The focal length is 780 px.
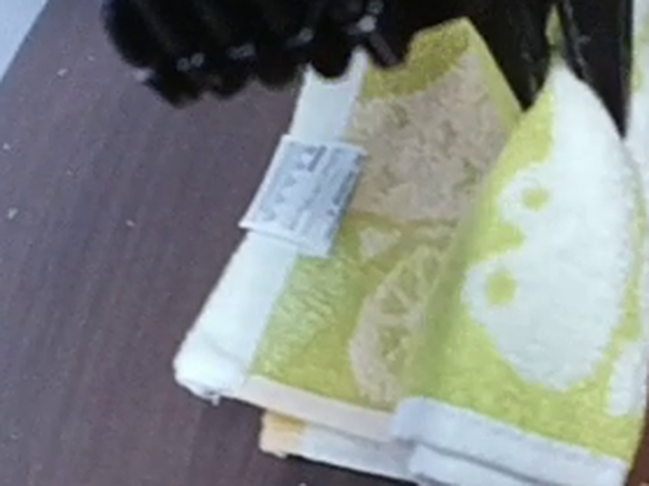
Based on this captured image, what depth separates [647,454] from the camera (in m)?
0.141

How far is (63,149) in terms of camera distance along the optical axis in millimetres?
409

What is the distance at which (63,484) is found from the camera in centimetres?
26.3

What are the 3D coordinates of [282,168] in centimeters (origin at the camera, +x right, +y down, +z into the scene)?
(-1.2, -2.2, 22.7)

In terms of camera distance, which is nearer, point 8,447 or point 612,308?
point 612,308

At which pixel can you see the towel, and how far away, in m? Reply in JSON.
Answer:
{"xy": [475, 303], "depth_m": 0.130}

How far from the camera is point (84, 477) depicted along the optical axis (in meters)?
0.256

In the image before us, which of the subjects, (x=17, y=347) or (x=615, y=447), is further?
(x=17, y=347)

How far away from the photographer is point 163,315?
10.62 inches

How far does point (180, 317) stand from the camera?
0.262 metres

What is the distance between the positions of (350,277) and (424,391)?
2.95 inches

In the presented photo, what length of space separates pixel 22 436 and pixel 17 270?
0.339 feet

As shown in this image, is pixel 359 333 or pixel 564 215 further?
pixel 359 333

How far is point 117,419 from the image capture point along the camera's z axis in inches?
10.18

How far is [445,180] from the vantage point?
0.196 m

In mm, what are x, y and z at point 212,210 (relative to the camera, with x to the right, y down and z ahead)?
(-40, -12, 283)

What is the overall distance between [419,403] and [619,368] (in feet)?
0.114

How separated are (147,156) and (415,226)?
0.579ft
